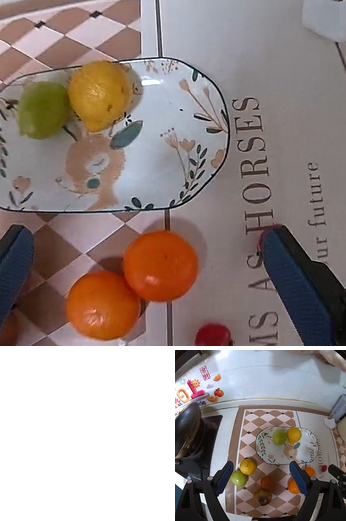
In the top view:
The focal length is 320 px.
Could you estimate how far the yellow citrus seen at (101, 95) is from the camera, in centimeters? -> 28.1 cm
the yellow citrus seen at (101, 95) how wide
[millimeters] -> 62 mm
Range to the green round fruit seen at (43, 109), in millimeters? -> 294 mm
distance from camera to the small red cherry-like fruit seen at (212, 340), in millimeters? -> 229 mm
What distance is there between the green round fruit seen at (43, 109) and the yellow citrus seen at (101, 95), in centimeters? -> 6.1 cm
